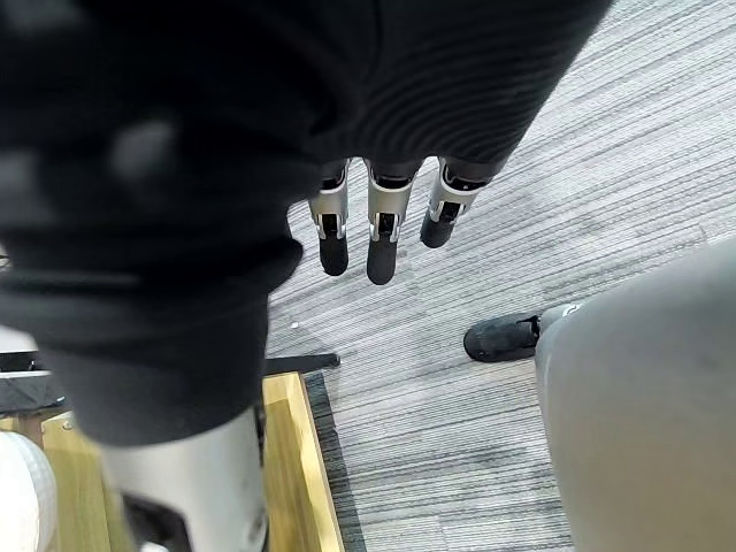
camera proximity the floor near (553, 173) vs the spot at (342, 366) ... The floor near (553, 173).
